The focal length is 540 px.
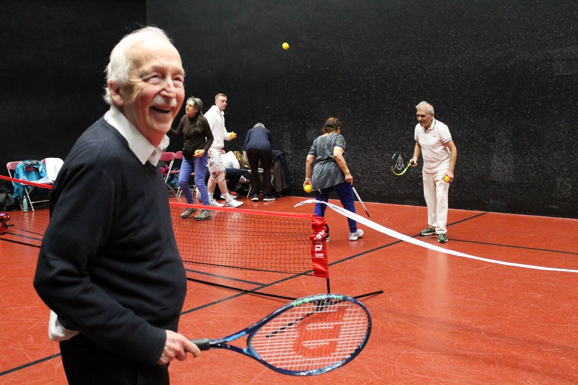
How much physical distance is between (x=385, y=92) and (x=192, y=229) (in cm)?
444

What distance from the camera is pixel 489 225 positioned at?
305 inches

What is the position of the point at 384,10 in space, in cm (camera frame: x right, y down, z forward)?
(173, -329, 972)

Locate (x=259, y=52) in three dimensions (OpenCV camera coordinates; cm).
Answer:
(-63, -304, 1159)

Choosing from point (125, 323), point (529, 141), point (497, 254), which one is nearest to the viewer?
point (125, 323)

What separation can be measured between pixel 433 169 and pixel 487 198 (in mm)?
2457

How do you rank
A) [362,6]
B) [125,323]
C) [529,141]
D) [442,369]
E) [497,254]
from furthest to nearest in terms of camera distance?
[362,6] > [529,141] > [497,254] > [442,369] > [125,323]

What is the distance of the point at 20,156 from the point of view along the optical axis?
1098cm

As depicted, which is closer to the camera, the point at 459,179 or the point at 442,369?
the point at 442,369

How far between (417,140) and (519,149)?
2294 millimetres

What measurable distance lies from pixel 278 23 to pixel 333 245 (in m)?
6.19

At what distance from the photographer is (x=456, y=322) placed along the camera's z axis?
157 inches

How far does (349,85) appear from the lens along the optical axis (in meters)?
10.4

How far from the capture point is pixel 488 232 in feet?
23.7

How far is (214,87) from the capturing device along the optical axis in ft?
41.3

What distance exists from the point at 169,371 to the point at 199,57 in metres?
10.5

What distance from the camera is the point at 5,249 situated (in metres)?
6.79

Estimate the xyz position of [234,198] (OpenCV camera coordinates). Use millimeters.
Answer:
(-1135, 127, 11102)

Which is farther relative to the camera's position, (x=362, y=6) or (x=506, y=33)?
(x=362, y=6)

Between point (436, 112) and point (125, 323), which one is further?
point (436, 112)

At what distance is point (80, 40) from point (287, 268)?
342 inches

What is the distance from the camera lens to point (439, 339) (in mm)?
3691

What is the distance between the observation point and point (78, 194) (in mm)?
1305
